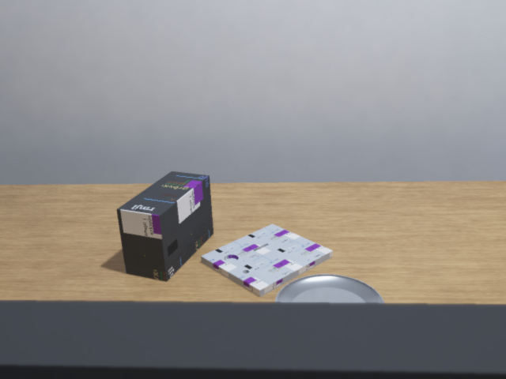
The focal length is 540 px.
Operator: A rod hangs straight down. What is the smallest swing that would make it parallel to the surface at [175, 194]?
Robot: 90°
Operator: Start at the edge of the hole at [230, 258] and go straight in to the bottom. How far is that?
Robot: 6 mm
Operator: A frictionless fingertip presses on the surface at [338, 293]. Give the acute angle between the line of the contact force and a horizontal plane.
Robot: 90°
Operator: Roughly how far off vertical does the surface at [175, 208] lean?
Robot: 1°
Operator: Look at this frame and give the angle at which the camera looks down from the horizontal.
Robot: 23°
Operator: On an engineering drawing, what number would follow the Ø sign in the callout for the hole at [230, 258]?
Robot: 22 mm
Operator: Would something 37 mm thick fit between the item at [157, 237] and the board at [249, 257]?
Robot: no
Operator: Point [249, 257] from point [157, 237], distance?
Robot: 139 mm
